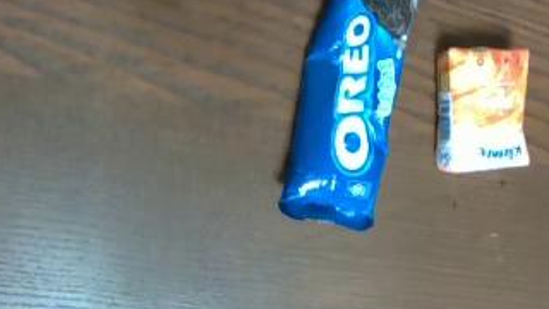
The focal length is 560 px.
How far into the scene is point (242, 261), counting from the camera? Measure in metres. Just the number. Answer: 0.332
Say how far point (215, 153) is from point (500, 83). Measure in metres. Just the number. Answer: 0.174
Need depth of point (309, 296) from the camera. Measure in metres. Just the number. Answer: 0.342
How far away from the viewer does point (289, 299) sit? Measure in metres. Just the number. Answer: 0.339
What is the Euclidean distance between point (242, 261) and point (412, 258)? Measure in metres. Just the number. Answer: 0.111
